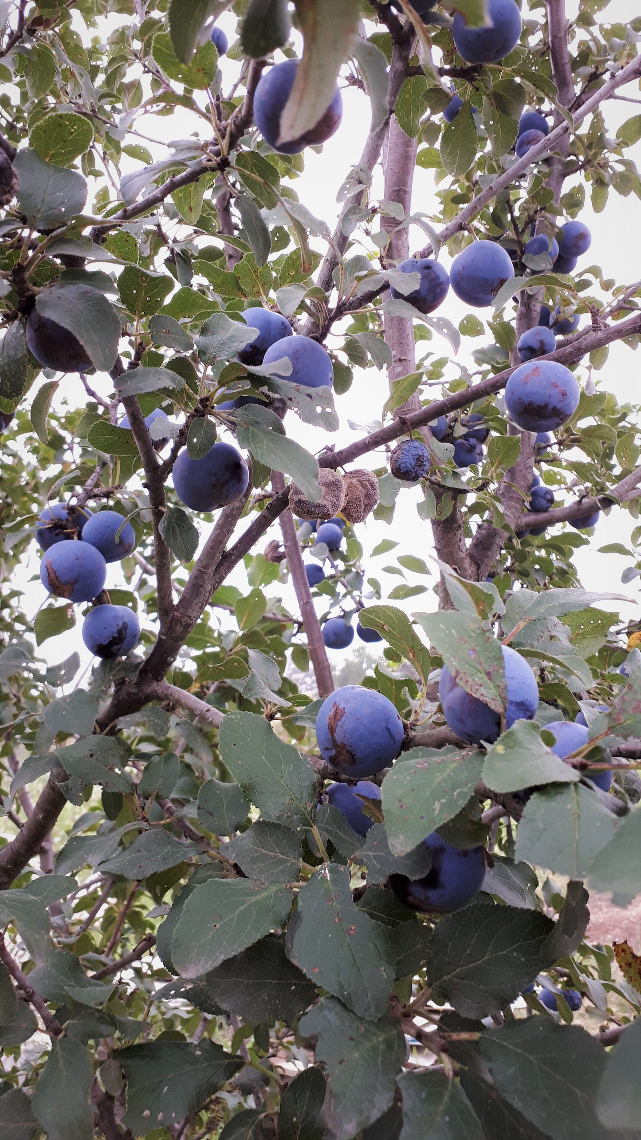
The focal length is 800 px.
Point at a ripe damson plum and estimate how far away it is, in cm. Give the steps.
Position in the image: (479, 712)
Edges: (446, 719), (535, 680)
Apparent size = √((535 - 446)² + (719 - 680)²) = 97 px
Real size ≈ 3.1 cm
Depth = focal length × real size / apparent size = 800 × 3.1 / 97 = 25.6 cm
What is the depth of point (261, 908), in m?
0.262
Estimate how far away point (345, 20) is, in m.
0.176
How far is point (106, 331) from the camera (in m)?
0.273
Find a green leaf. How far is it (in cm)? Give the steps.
Position in the image: (340, 944)
Edges: (309, 880), (376, 1018)
Apparent size = √((376 - 309)² + (1018 - 880)²) = 153 px
Real size ≈ 4.7 cm
Depth = focal length × real size / apparent size = 800 × 4.7 / 153 = 24.6 cm
